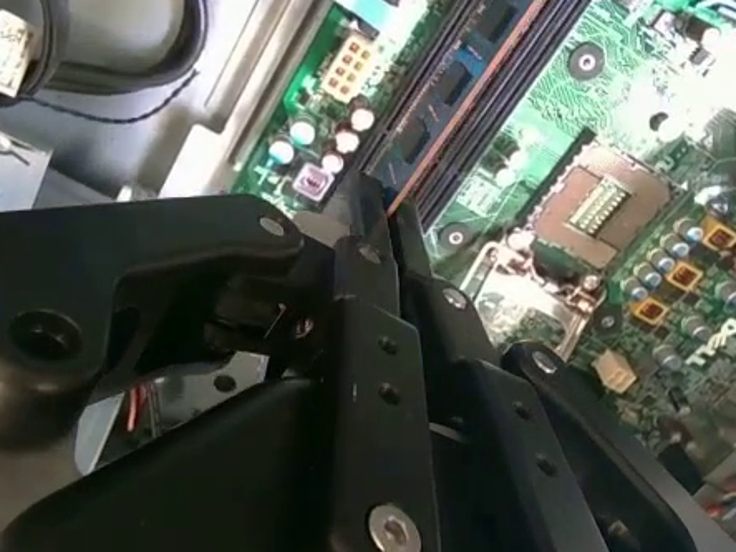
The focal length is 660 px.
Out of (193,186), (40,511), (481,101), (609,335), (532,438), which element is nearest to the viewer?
(40,511)

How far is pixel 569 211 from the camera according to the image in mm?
239

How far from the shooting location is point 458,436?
9.2cm

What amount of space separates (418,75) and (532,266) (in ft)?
0.29

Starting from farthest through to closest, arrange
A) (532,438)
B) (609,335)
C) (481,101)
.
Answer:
1. (609,335)
2. (481,101)
3. (532,438)

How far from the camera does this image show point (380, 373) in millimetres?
86

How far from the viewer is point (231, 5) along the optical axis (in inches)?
8.35

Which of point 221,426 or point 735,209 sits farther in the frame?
point 735,209

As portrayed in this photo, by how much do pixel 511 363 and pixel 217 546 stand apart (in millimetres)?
65

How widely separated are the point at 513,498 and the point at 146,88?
197mm

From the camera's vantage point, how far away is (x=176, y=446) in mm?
71

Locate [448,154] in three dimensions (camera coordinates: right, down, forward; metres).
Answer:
(0.027, -0.042, 0.223)

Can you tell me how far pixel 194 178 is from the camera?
0.23 metres

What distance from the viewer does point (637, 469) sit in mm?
98

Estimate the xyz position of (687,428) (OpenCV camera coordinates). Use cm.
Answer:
(14.0, 6.7, 29.5)

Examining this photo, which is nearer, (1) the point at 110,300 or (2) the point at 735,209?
(1) the point at 110,300

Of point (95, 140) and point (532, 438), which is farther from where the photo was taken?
point (95, 140)

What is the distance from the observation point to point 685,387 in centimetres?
28.8

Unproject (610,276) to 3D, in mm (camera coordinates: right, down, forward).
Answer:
(93, 0, 255)

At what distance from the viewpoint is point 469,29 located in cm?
19.5

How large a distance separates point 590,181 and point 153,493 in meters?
0.20

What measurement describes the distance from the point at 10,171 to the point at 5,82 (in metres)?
0.04
